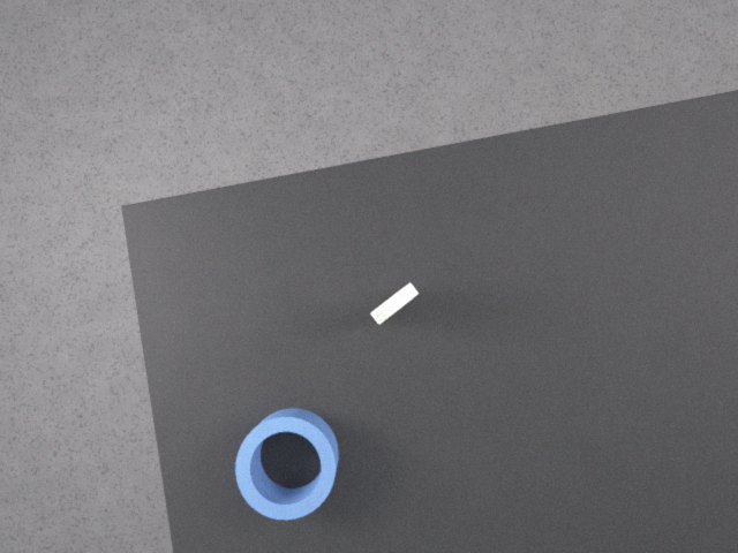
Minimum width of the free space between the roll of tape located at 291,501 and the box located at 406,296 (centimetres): 13
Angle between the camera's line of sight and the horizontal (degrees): 85
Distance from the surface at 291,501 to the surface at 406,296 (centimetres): 26
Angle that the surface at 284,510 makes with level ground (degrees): 2
